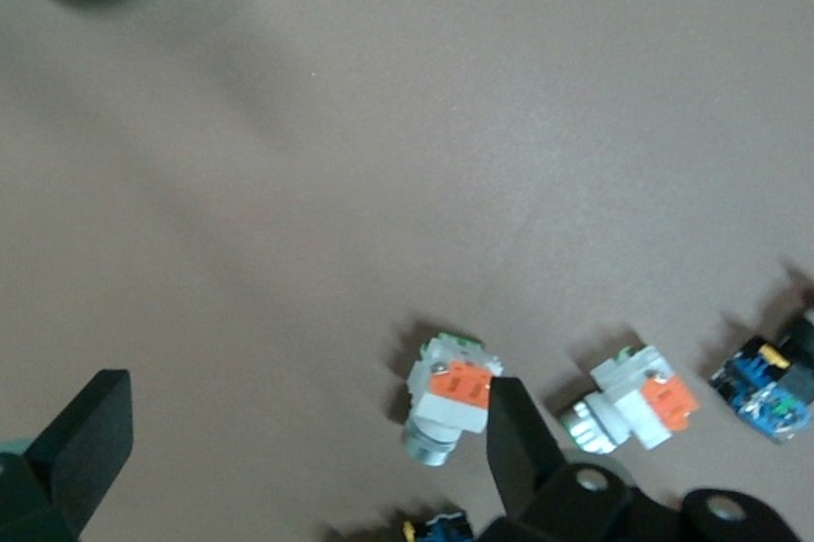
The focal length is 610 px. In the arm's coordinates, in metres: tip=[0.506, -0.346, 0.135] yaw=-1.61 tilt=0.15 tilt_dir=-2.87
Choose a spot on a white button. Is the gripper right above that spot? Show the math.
White button: at (453, 392)
Where the gripper would land: (315, 242)
Offset right in the picture ≈ 0.065 m
Offset up in the picture ≈ -0.070 m
Picture right, in the arm's axes = (cos(yaw), sin(yaw)) = (cos(-1.61), sin(-1.61)) = (-0.039, -0.999)
Picture up, in the arm's axes = (-sin(yaw), cos(yaw)) = (0.999, -0.039)
Move = offset right × picture right + offset up × picture up = 0.065 × (-0.039, -0.999) + (-0.070) × (0.999, -0.039) = (-0.072, -0.062) m
Goal = tip + move = (0.506, -0.346) + (-0.072, -0.062) = (0.434, -0.408) m
Length of the move = √((-0.072)² + (-0.062)²) = 0.095 m
Lined up (within 0.02 m)? 0.095 ≥ 0.02, so no
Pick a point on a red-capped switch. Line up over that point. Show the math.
Red-capped switch: at (783, 354)
Where the gripper would land: (315, 242)
Offset right in the picture ≈ 0.238 m
Offset up in the picture ≈ -0.062 m
Picture right, in the arm's axes = (cos(yaw), sin(yaw)) = (cos(-1.61), sin(-1.61)) = (-0.039, -0.999)
Picture up, in the arm's axes = (-sin(yaw), cos(yaw)) = (0.999, -0.039)
Move = offset right × picture right + offset up × picture up = 0.238 × (-0.039, -0.999) + (-0.062) × (0.999, -0.039) = (-0.071, -0.235) m
Goal = tip + move = (0.506, -0.346) + (-0.071, -0.235) = (0.435, -0.581) m
Length of the move = √((-0.071)² + (-0.235)²) = 0.245 m
Lined up to begin with (within 0.02 m)? 0.245 ≥ 0.02, so no
